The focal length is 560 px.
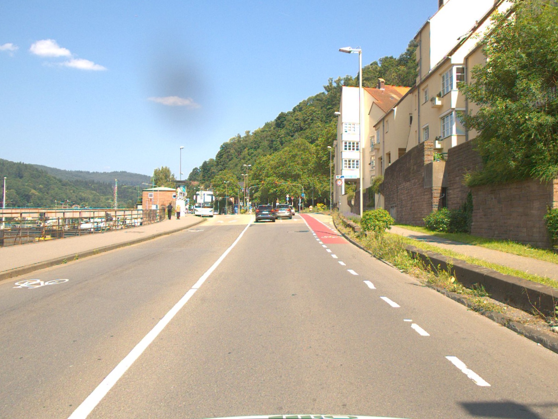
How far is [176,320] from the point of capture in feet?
25.2

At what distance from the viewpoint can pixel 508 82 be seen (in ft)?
54.7

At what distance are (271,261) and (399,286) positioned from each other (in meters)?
5.42

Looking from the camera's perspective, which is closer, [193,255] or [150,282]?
[150,282]

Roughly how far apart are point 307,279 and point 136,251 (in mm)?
9841

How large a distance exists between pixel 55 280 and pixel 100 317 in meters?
4.84

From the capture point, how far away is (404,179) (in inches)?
1348

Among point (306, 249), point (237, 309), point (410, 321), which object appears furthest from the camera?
point (306, 249)

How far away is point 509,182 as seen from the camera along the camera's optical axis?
60.3ft

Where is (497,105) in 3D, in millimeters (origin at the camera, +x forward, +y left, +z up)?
(15943, -6214, 2819)

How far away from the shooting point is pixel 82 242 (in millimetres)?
21976

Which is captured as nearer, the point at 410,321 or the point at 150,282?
the point at 410,321

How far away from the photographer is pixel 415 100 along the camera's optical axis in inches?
1732

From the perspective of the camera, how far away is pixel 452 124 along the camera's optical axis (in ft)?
116

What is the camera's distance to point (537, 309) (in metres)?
7.80

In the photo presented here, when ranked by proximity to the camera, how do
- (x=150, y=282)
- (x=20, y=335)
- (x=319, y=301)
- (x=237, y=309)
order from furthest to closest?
(x=150, y=282), (x=319, y=301), (x=237, y=309), (x=20, y=335)

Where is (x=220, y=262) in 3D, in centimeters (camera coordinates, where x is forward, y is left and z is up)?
(1542, 159, -139)

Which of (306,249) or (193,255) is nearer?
(193,255)

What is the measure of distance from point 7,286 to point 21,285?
0.28m

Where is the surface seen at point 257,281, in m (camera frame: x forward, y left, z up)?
(11.67, 0.45, -1.42)

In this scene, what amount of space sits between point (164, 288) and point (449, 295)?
17.0 feet

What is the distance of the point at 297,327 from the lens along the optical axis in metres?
7.30

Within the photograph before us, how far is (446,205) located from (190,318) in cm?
2215
